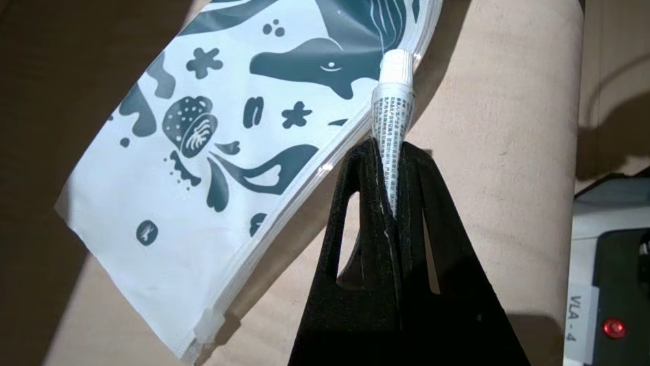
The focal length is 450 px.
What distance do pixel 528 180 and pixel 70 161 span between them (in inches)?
9.10

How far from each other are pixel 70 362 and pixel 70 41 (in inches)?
7.54

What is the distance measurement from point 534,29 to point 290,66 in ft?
0.38

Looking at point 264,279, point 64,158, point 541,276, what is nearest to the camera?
point 541,276

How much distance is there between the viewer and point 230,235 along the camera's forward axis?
180 millimetres

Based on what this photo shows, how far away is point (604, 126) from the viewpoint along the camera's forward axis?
0.87 metres

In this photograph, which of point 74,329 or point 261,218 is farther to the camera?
point 74,329

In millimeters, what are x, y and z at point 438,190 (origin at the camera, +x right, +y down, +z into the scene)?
(27, 2, 106)

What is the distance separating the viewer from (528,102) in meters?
0.19

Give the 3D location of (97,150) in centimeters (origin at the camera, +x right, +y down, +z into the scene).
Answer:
(-10.1, -1.5, 20.6)

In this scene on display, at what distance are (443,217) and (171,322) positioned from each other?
0.433 ft

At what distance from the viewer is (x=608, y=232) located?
0.62 metres

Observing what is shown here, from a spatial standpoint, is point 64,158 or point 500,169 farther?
point 64,158

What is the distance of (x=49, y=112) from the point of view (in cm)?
26.6

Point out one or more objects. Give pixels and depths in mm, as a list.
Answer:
- printed bag [237, 122]: 189 mm

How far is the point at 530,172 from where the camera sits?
0.18 metres

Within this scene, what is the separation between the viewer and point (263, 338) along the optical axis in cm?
18.5

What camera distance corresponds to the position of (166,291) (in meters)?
0.19
